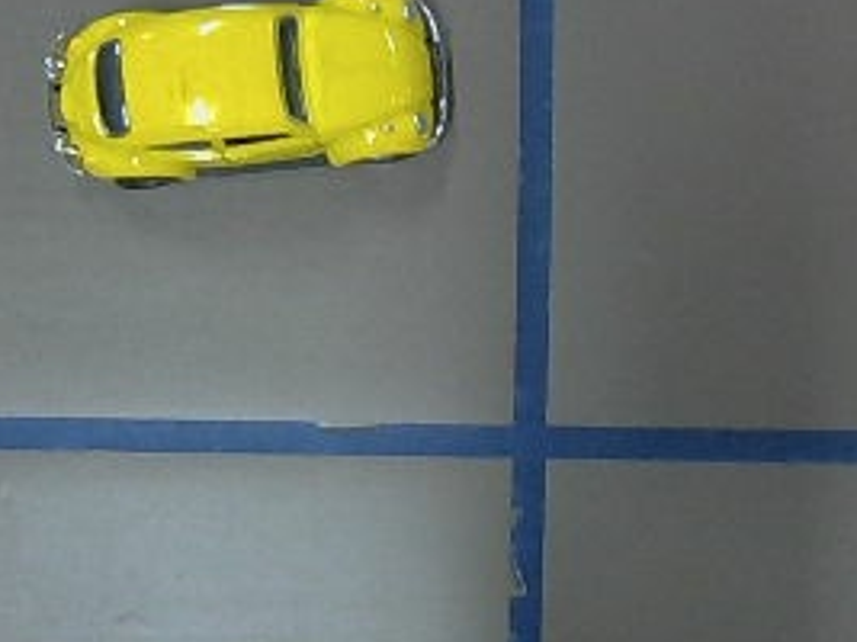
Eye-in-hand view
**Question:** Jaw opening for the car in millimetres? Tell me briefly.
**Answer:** About 43 millimetres across.

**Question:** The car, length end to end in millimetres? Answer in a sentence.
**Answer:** It measures roughly 111 millimetres.

